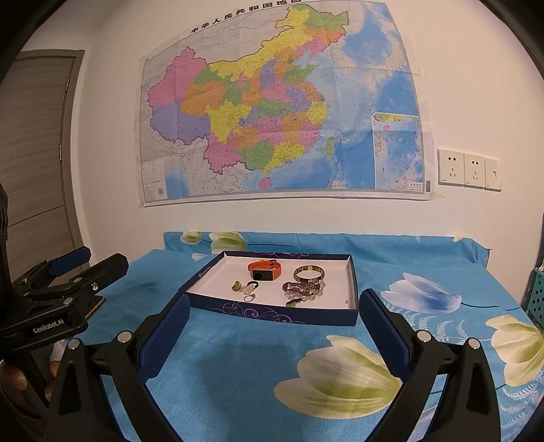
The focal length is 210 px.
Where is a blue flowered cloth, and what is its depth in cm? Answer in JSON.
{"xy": [231, 381], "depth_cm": 19.4}
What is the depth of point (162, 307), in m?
0.329
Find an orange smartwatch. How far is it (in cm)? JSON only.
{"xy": [265, 272], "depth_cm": 40.5}
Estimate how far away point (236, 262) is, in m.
0.488
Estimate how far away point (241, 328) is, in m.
0.283
